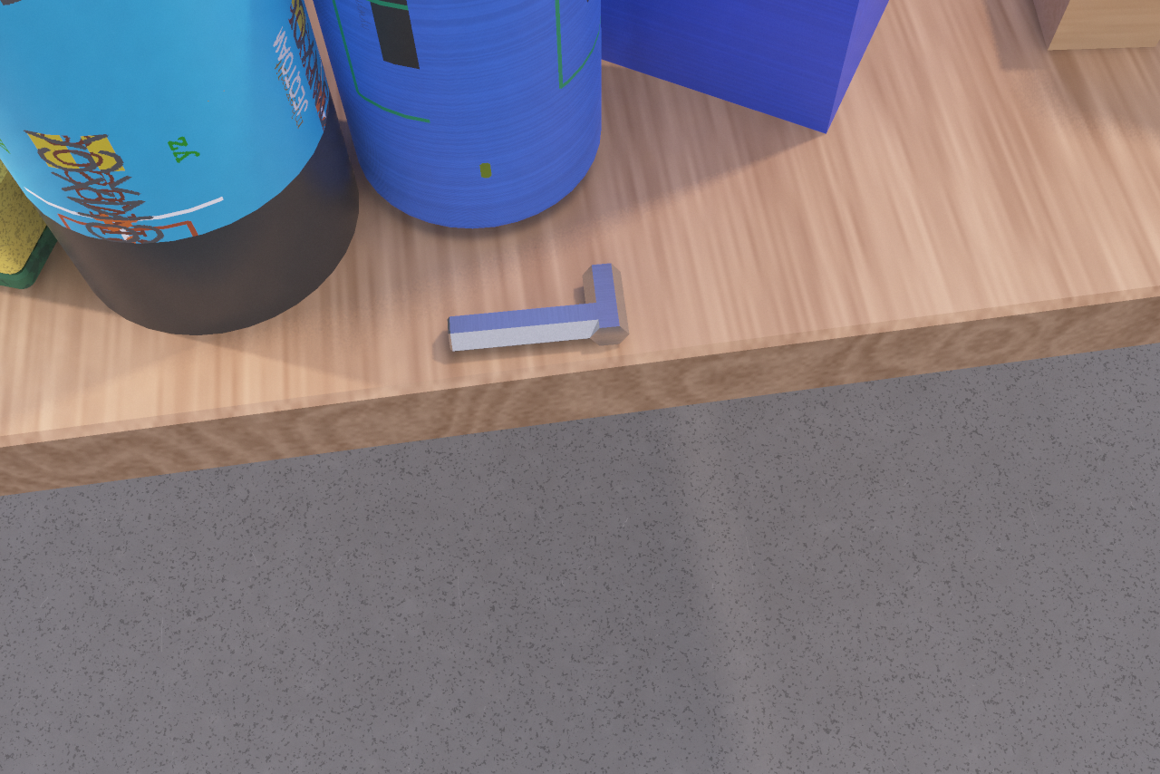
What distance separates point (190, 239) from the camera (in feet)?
0.87

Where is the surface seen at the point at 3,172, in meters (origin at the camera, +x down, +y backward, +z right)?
(-0.052, -0.286, -0.140)

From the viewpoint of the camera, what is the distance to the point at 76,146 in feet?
0.77

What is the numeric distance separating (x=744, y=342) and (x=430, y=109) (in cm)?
9.6

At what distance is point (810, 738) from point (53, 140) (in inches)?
33.76

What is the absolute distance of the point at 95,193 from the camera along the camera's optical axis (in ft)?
0.82

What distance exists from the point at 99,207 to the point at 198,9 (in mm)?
56

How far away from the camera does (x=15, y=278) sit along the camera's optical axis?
0.30m

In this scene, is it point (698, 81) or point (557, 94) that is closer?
point (557, 94)

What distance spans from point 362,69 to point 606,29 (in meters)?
0.09

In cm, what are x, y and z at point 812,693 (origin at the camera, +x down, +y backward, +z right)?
(25.6, -98.3, 19.4)

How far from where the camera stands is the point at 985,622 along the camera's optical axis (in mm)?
1010

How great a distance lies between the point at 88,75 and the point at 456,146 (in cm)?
8.6

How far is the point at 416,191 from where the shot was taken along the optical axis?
0.975ft

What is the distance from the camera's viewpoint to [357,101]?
0.28 metres

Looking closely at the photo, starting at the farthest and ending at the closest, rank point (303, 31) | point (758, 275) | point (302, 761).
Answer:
1. point (302, 761)
2. point (758, 275)
3. point (303, 31)

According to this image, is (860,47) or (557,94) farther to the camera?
(860,47)

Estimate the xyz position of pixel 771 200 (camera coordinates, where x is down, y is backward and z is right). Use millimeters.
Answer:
(-50, -316, 51)

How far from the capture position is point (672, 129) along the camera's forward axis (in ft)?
1.08

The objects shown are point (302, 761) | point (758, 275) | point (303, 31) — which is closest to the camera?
point (303, 31)

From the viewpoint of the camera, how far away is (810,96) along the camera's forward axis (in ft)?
1.04

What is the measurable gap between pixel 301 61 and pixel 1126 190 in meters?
0.22

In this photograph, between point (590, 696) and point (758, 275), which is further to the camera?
point (590, 696)
